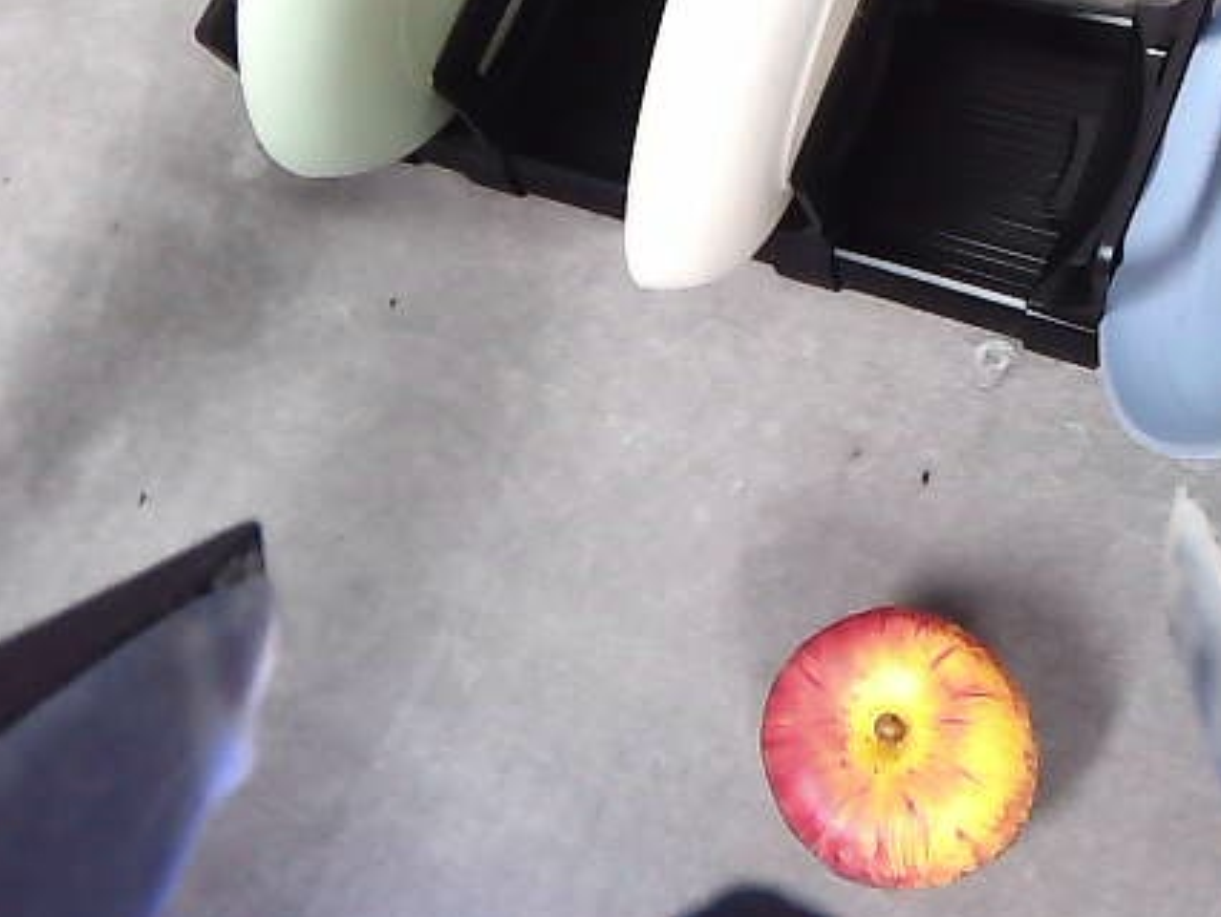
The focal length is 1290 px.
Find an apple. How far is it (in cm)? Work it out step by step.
Position in the image: (898, 737)
Opposite edges: (779, 810), (1018, 690)
Apparent size = sqrt((1018 - 779)**2 + (810 - 690)**2) = 267 px
Real size ~ 6.8 cm
Distance = focal length * real size / apparent size = 1290 * 6.8 / 267 = 32.9 cm
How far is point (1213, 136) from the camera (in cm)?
39.5
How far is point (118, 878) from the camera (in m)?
0.10
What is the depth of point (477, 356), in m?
0.47
